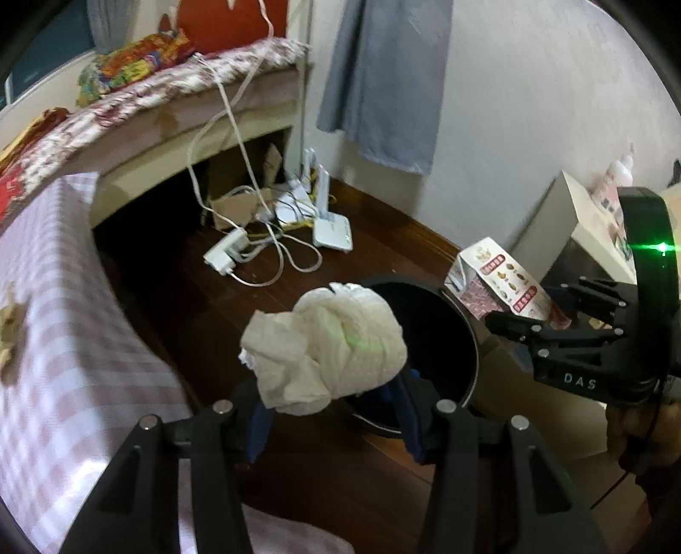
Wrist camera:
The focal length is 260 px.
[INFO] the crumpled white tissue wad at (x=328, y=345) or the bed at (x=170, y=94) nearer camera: crumpled white tissue wad
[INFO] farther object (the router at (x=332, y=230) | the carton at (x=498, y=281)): router
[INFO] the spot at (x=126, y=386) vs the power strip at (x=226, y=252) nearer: spot at (x=126, y=386)
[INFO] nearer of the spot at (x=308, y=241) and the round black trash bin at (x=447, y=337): round black trash bin at (x=447, y=337)
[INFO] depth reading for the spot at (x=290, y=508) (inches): 14.4
